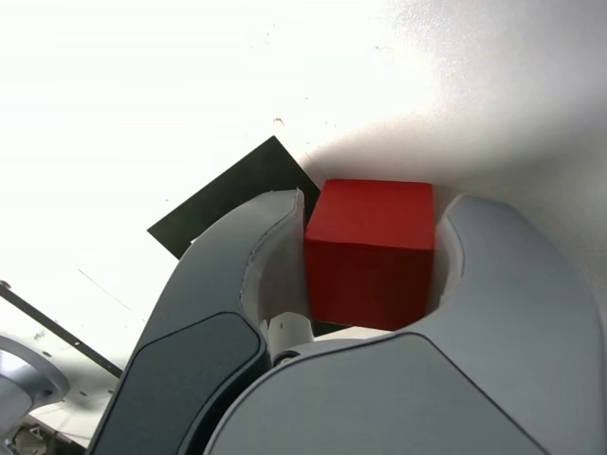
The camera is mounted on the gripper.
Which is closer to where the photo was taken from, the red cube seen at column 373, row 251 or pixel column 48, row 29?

The red cube seen at column 373, row 251

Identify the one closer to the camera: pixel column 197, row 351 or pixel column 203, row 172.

Pixel column 197, row 351

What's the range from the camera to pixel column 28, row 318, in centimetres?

30.8 centimetres

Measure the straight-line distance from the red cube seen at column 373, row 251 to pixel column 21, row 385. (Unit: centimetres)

40.0 centimetres

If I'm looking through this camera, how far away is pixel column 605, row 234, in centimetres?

13.2 centimetres

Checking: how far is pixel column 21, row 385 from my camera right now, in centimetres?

34.9 centimetres

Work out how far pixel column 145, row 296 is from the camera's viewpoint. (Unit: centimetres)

23.7 centimetres

